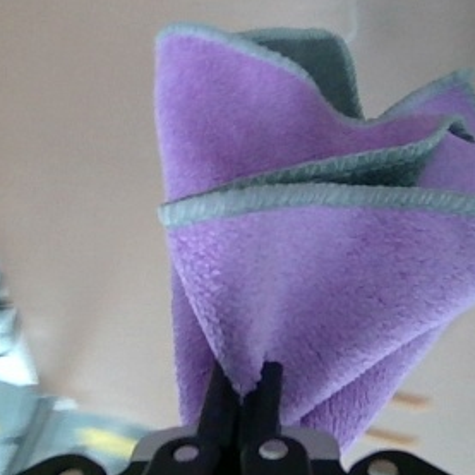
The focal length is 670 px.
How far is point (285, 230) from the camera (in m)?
0.151
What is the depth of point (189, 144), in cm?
16.6
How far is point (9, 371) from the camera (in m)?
1.150
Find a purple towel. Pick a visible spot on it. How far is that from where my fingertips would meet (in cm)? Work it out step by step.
Where the fingertips would meet: pixel (248, 393), depth ≈ 16.4 cm
Purple towel: pixel (331, 235), depth ≈ 15.3 cm
Ahead = object depth - fingertip depth = 15.3 - 16.4 = -1.1 cm
Right of the fingertips ≈ 2.0 cm
Down from the fingertips ≈ -4.1 cm
Distance = sqrt(ahead^2 + right^2 + down^2) = sqrt((-1.1)^2 + 2.0^2 + (-4.1)^2) = 4.7 cm
